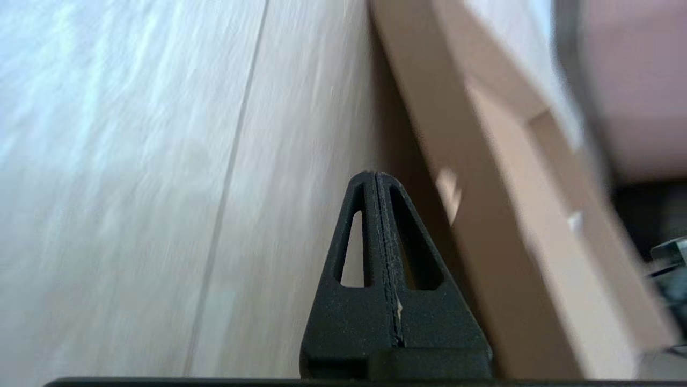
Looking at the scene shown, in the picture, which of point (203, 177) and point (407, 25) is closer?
point (203, 177)

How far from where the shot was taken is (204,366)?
0.512ft

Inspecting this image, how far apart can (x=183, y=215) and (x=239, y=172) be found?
34 mm

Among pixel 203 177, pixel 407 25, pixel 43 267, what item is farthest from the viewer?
pixel 407 25

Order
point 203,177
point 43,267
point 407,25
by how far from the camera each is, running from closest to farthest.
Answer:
point 43,267, point 203,177, point 407,25

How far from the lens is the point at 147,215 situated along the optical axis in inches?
5.49

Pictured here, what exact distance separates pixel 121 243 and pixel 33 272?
0.026 m

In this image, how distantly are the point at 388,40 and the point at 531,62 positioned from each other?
1.387ft

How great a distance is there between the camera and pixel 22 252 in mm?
111

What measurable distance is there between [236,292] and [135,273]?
47 mm

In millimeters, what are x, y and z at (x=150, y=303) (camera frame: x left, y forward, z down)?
(78, 140, 42)

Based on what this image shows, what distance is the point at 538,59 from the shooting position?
584 millimetres

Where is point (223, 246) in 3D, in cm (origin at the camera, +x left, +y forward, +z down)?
(5.7, 16.5, 2.3)

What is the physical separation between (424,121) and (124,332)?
19.3 centimetres

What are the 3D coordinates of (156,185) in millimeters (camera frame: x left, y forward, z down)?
(77, 142, -5)

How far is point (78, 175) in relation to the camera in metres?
0.123

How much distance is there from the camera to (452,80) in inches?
8.43

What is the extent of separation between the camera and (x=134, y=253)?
5.34 inches

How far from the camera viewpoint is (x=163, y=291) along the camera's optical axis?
14.3 cm

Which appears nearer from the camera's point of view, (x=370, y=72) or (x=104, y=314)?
(x=104, y=314)

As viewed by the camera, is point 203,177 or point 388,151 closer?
point 203,177

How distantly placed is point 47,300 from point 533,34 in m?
0.687

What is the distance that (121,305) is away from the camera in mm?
132
